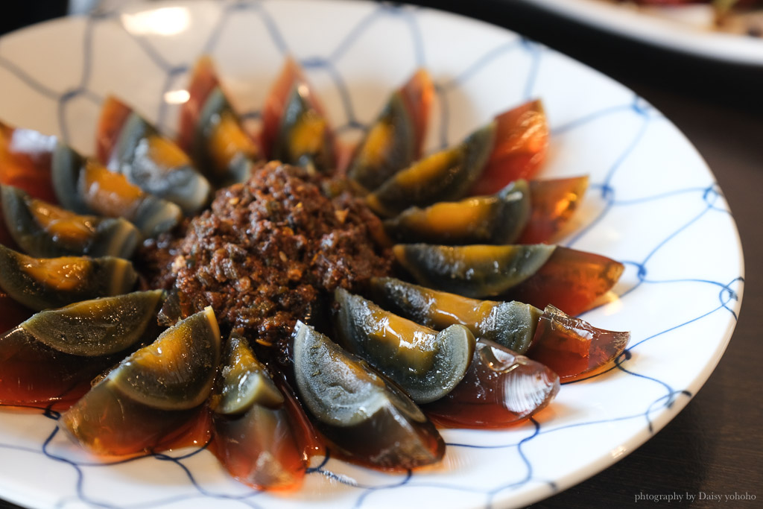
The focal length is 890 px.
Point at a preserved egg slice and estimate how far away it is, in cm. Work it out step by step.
Location: (514, 272)
Endpoints: (398, 260), (615, 281)
Apparent span = √((615 − 398)² + (281 − 260)²) = 218 px
Real span ≈ 5.2 cm
Distance = focal length × real span / apparent span = 890 × 5.2 / 218 = 21.2 cm
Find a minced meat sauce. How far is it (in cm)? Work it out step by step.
Location: (267, 252)
Endpoints: (149, 279), (380, 229)
Apparent span = √((380 − 149)² + (279 − 229)²) = 236 px
Real span ≈ 5.7 cm
Distance = focal length × real span / apparent span = 890 × 5.7 / 236 = 21.5 cm
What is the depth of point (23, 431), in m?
0.18
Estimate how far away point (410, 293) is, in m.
0.21
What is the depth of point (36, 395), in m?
0.19
